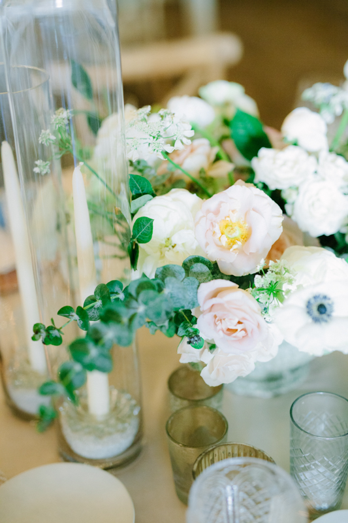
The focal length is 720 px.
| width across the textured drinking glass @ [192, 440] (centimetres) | 5.6 |
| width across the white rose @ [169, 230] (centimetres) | 8.5 |
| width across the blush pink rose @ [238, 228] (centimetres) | 7.6 |
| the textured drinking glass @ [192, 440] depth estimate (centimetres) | 70.4 |
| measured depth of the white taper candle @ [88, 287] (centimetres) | 68.7 |
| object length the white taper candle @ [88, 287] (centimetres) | 23.9 |
